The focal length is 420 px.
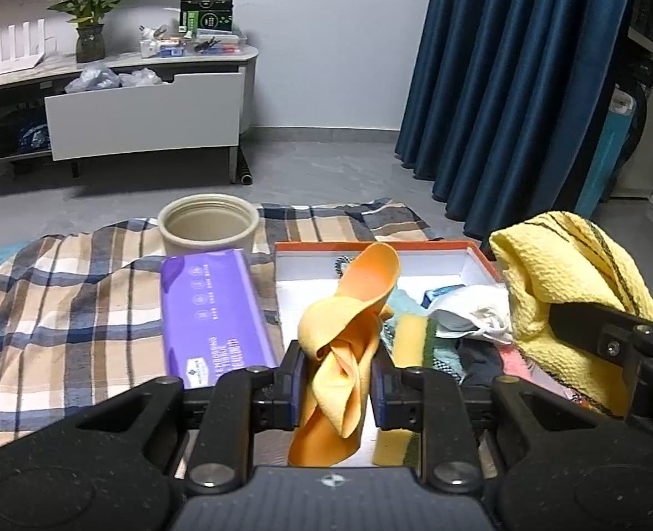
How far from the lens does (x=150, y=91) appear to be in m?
0.856

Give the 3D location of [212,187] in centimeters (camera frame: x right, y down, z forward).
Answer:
(-32.9, -22.4, 115.6)

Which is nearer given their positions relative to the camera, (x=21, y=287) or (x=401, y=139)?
(x=21, y=287)

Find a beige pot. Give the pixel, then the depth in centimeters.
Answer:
(207,225), 31.1 centimeters

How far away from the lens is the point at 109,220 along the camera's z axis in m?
0.974

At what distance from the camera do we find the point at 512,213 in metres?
0.945

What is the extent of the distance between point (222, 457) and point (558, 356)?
6.52 inches

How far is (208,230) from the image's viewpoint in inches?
12.34

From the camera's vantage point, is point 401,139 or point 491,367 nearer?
point 491,367

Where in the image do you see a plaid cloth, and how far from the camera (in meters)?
(60,300), 0.311 meters

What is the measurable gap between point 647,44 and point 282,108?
144.5 centimetres

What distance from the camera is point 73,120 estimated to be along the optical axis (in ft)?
2.715

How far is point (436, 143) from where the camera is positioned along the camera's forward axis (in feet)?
4.126

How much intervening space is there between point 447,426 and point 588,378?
124mm

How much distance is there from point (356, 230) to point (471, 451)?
37.4cm

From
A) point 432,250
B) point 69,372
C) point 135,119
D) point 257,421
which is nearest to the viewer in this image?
point 257,421

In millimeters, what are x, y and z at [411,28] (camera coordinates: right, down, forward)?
(291, -827, 1261)

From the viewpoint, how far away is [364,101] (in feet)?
4.673

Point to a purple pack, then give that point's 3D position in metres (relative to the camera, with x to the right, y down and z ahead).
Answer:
(216, 311), at (-0.059, 0.025, 0.218)

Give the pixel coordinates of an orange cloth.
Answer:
(343, 339)

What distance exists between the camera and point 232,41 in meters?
1.022
